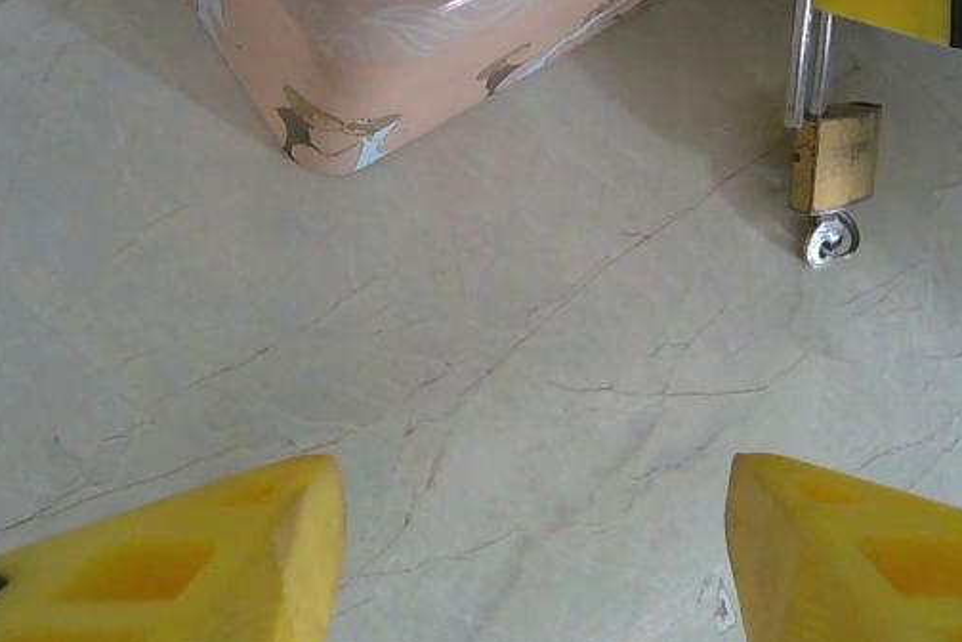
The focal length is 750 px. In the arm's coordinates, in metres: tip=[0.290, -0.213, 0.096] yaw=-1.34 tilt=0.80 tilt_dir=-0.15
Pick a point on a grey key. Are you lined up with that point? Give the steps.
Grey key: pixel (827, 239)
Where the gripper would land if it went straight down: (406, 468)
Error right in the image ≈ 0.115 m
Error up in the image ≈ 0.058 m
Image right, in the arm's axes = (cos(yaw), sin(yaw)) = (cos(-1.34), sin(-1.34)) = (0.229, -0.973)
Image up, in the arm's axes = (-sin(yaw), cos(yaw)) = (0.973, 0.229)
Move = error right × image right + error up × image up = 0.115 × (0.229, -0.973) + 0.058 × (0.973, 0.229) = (0.083, -0.099) m
New position = tip + move = (0.290, -0.213) + (0.083, -0.099) = (0.373, -0.312) m
Length of the move = √(0.083² + (-0.099)²) = 0.129 m
Lined up (within 0.02 m)? 0.129 ≥ 0.02, so no
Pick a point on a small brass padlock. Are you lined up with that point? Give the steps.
Small brass padlock: pixel (835, 155)
Where the gripper would land if it went straight down: (406, 468)
Error right in the image ≈ 0.105 m
Error up in the image ≈ 0.076 m
Image right, in the arm's axes = (cos(yaw), sin(yaw)) = (cos(-1.34), sin(-1.34)) = (0.229, -0.973)
Image up, in the arm's axes = (-sin(yaw), cos(yaw)) = (0.973, 0.229)
Move = error right × image right + error up × image up = 0.105 × (0.229, -0.973) + 0.076 × (0.973, 0.229) = (0.098, -0.085) m
New position = tip + move = (0.290, -0.213) + (0.098, -0.085) = (0.388, -0.298) m
Length of the move = √(0.098² + (-0.085)²) = 0.130 m
Lined up (within 0.02 m)? 0.130 ≥ 0.02, so no
